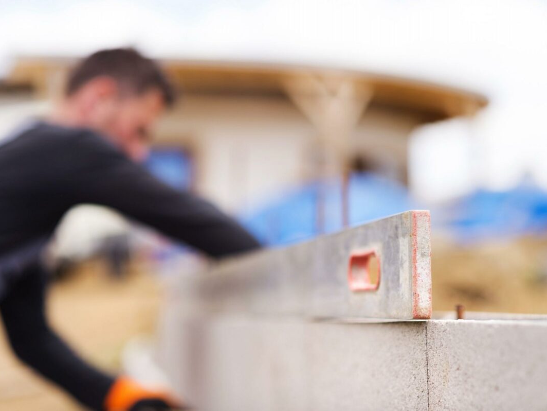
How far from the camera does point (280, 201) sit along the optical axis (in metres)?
8.53

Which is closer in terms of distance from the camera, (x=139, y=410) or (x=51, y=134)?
(x=51, y=134)

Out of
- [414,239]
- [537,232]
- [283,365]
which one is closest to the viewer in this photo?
[414,239]

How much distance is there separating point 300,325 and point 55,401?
4.41 metres

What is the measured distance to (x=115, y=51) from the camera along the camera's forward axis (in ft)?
8.45

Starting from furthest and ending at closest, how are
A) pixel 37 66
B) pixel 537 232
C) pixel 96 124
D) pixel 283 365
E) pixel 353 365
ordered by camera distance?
1. pixel 37 66
2. pixel 537 232
3. pixel 96 124
4. pixel 283 365
5. pixel 353 365

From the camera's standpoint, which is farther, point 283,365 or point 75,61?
point 75,61

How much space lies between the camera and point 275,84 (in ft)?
37.1

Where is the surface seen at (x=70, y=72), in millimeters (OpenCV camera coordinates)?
(-841, -550, 2693)

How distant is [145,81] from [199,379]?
1643mm

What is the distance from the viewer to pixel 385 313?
1.34m

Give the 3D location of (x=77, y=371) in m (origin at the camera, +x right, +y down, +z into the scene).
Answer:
(-0.84, 0.71, 2.79)

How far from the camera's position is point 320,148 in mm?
11654

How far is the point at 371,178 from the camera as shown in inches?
464

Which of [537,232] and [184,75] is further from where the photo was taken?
[184,75]

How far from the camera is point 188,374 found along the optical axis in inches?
150

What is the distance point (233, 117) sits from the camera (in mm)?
11612

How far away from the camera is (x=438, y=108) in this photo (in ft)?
42.8

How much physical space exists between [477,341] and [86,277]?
11070 mm

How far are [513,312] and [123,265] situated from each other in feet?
24.1

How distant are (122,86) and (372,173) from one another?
10118 mm

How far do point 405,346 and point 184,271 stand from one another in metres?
3.78

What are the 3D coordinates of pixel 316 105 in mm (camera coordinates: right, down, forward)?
(722, -1681, 10882)
